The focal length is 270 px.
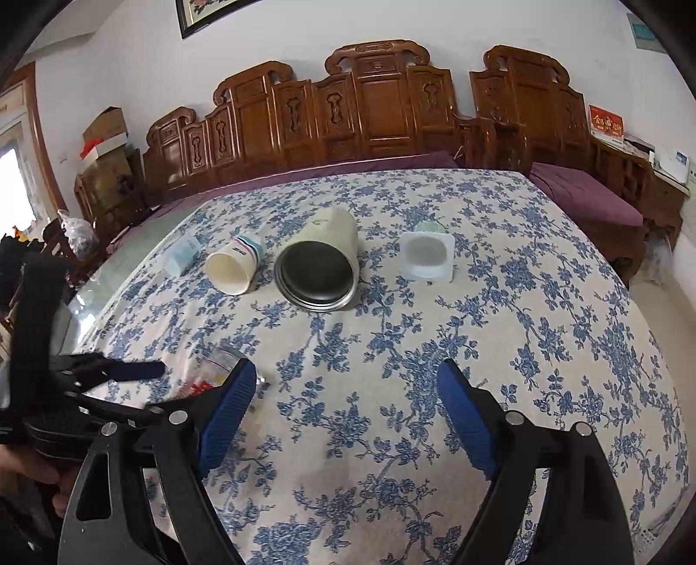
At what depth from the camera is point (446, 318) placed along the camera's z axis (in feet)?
0.887

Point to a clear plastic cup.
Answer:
[181, 254]

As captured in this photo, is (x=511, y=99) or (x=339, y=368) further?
(x=511, y=99)

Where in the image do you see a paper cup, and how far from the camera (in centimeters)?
(233, 264), 34.2 centimeters

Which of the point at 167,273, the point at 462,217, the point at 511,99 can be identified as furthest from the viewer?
the point at 511,99

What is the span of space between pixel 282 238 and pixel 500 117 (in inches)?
50.16

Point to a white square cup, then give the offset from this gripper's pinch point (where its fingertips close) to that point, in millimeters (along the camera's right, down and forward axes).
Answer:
[426,256], offset (93, -79, 171)

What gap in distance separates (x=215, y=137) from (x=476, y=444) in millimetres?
1797

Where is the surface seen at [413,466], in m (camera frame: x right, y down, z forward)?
(0.050, 0.131, 0.167)

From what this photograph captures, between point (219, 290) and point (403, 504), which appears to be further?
point (219, 290)

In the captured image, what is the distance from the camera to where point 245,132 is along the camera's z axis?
125.9 centimetres

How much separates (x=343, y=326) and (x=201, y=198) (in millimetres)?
1462

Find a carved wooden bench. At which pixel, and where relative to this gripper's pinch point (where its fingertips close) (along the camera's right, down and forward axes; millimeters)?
[370,108], offset (118, -949, 963)

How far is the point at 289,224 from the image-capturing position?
50.7 centimetres

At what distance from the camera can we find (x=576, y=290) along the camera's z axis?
254mm

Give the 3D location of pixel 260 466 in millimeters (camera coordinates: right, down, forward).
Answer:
(-72, 145, 182)

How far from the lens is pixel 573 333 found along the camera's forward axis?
213 millimetres

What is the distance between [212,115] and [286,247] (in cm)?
161.3

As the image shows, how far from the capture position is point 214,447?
0.228 feet

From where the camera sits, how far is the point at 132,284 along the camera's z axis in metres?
0.468

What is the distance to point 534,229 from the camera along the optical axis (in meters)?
0.366
